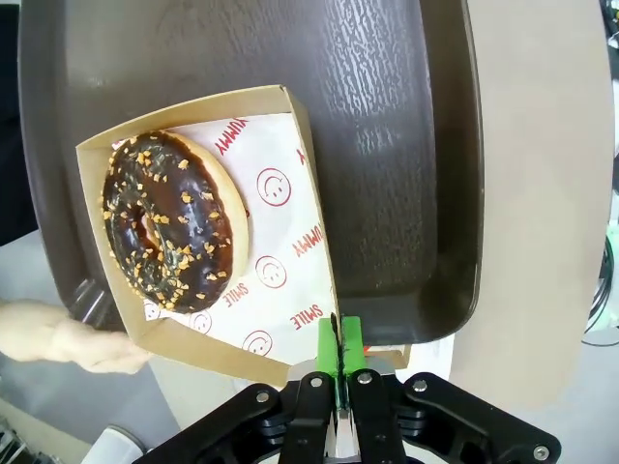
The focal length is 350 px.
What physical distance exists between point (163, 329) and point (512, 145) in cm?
40.4

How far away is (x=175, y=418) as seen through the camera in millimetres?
1992

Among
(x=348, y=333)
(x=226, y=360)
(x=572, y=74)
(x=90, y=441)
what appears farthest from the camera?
(x=90, y=441)

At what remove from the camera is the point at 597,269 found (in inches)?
15.21

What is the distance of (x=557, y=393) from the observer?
469 mm

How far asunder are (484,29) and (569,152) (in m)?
0.184

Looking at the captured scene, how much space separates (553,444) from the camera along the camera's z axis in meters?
0.067

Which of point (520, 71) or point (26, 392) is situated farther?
point (26, 392)

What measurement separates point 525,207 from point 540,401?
14.75 inches

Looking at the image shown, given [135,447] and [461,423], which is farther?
[135,447]

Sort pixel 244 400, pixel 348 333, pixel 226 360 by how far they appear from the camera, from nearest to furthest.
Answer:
pixel 244 400 < pixel 348 333 < pixel 226 360

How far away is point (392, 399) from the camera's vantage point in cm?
10.6

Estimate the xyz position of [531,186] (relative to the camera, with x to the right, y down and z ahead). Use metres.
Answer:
(0.275, -0.063, 0.370)

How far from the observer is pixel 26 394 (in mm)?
2556

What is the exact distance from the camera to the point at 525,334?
44.0 cm

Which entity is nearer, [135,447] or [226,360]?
[226,360]

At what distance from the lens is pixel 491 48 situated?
0.322m

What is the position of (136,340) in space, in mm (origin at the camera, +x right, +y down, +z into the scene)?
(-114, 69, 206)

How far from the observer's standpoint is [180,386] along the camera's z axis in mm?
1849

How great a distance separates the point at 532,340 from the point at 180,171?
1.738ft

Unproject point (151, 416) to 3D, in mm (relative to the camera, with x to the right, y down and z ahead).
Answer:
(-1098, 1251, 2050)

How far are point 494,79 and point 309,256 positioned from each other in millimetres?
329

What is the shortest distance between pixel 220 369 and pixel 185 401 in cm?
206.3
